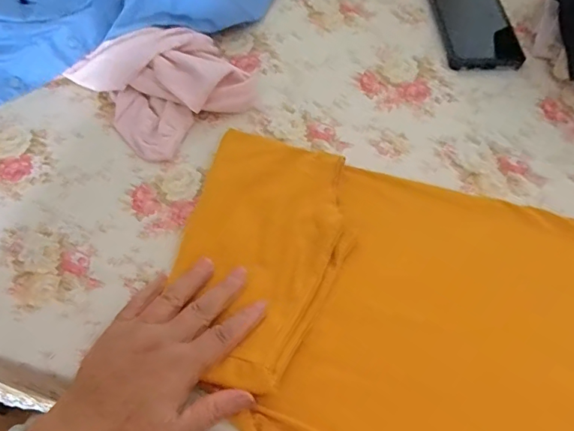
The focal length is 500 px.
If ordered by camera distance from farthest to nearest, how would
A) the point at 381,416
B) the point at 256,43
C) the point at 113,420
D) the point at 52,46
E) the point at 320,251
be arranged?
the point at 256,43 > the point at 52,46 > the point at 320,251 > the point at 381,416 > the point at 113,420

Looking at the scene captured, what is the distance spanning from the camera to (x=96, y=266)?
42.0 centimetres

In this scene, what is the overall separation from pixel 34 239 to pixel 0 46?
248mm

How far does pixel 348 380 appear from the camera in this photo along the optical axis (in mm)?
375

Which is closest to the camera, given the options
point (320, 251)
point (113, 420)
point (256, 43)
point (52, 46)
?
point (113, 420)

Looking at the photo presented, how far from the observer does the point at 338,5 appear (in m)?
0.643

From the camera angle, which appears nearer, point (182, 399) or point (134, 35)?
point (182, 399)

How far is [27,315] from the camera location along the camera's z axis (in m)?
0.387

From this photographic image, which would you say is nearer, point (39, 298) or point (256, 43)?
point (39, 298)

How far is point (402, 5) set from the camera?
0.652 m

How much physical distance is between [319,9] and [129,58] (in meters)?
0.244

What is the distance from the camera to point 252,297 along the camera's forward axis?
0.394 meters

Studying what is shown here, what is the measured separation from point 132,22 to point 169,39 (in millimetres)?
68

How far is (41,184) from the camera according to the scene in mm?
465

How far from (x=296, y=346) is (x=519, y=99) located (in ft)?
1.206

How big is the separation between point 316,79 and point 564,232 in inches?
11.18

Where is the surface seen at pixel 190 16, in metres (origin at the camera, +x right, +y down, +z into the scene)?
(-0.113, -0.222, 0.580)

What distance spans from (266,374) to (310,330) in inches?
2.08

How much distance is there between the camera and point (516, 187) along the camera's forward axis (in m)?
0.500

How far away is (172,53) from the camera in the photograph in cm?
52.2

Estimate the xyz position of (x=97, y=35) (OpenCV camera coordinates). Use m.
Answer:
(-0.214, -0.198, 0.555)

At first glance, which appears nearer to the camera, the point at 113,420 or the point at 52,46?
the point at 113,420

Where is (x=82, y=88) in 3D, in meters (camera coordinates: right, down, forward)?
(-0.227, -0.136, 0.535)
